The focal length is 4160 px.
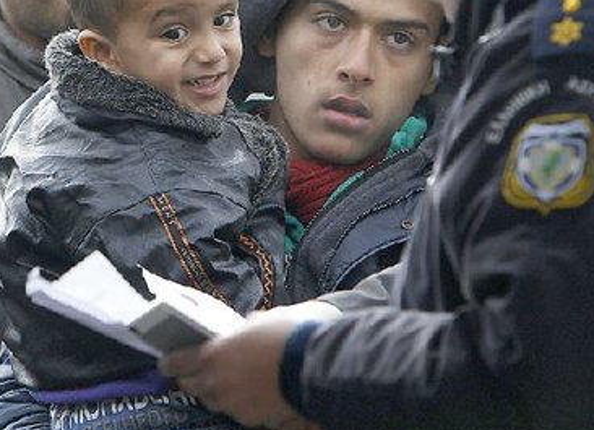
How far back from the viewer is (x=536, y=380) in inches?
169

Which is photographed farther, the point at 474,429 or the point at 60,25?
the point at 60,25

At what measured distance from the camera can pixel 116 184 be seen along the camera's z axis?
594cm

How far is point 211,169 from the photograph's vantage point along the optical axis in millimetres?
6096

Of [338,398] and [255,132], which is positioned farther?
[255,132]

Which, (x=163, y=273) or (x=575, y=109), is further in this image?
(x=163, y=273)

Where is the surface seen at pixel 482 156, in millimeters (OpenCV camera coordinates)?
(197, -62, 4420)

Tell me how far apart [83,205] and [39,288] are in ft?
3.96

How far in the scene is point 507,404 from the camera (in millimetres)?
4360

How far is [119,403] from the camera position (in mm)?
5927

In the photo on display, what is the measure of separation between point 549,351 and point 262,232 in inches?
76.9

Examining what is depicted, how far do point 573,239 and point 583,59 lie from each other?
0.19m

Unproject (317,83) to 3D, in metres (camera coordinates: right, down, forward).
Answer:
(0.03, -0.21, 6.68)

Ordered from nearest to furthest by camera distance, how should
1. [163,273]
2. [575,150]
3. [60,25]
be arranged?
[575,150] < [163,273] < [60,25]

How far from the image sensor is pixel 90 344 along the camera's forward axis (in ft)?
19.5

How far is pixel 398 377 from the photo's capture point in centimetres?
445

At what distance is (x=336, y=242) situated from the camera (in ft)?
20.7

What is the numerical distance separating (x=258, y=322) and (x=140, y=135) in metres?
1.37

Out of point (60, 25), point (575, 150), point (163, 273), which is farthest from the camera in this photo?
point (60, 25)

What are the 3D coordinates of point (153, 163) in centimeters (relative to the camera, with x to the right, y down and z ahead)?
(-21, -8, 601)

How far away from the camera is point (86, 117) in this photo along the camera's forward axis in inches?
240

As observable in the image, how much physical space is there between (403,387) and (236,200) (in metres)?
1.65

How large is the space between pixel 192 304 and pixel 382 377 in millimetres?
722
